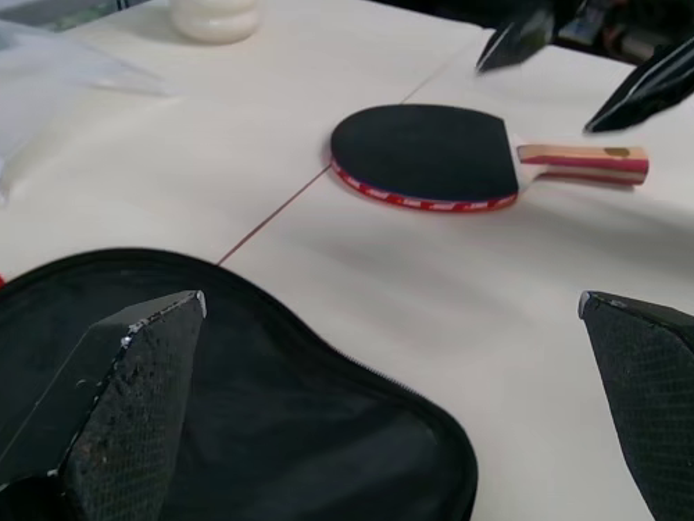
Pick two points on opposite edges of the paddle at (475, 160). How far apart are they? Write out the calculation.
Actual size ≈ 24.1 cm
Edges: (330, 149), (645, 174)
Size in the image = √((645 - 330)² + (174 - 149)²) = 316 px
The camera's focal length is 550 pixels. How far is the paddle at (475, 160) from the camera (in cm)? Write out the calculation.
Distance = focal length · actual size / size in the image = 550 · 24.1 / 316 = 41.9 cm
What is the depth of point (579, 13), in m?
0.288
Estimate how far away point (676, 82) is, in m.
0.235
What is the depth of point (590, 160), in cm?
41.5
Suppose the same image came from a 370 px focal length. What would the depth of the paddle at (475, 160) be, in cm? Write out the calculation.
Distance = focal length · actual size / size in the image = 370 · 24.1 / 316 = 28.2 cm
